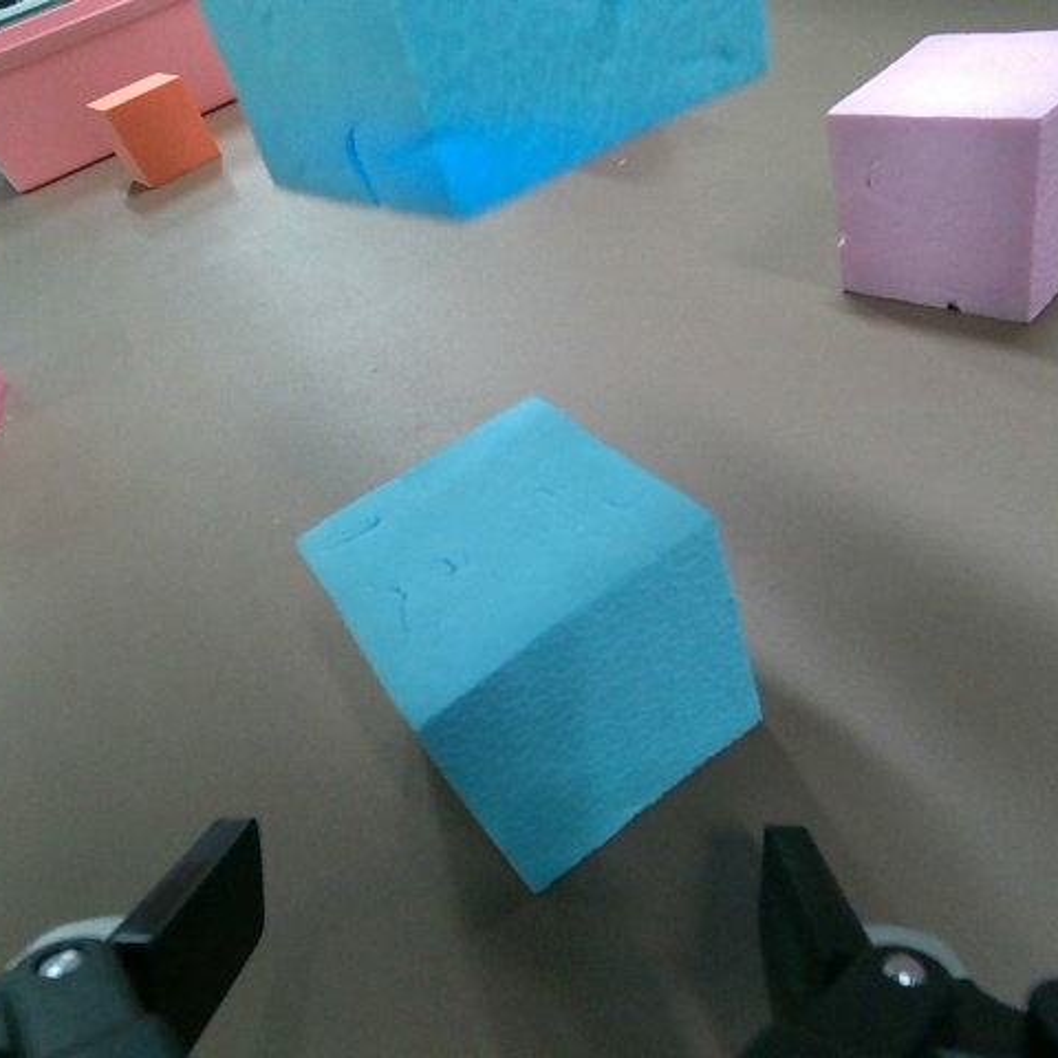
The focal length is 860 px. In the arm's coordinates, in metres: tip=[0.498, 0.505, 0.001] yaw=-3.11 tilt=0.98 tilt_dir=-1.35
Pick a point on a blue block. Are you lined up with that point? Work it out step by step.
Blue block: at (406, 104)
Going straight down, the gripper lands at: (520, 842)
Gap right in the image ≈ 0.023 m, ignoring height (the point only appears left of the landing spot because of the viewpoint)
Gap up in the image ≈ 0.036 m
Image right, in the arm's axes = (cos(yaw), sin(yaw)) = (cos(-3.11), sin(-3.11)) = (-1.000, -0.032)
Image up, in the arm's axes = (-sin(yaw), cos(yaw)) = (0.032, -1.000)
Move = gap right × image right + gap up × image up = 0.023 × (-1.000, -0.032) + 0.036 × (0.032, -1.000) = (-0.022, -0.037) m
New position = tip + move = (0.498, 0.505) + (-0.022, -0.037) = (0.476, 0.468) m
Length of the move = √((-0.022)² + (-0.037)²) = 0.043 m
Lined up (within 0.02 m)? 0.043 ≥ 0.02, so no
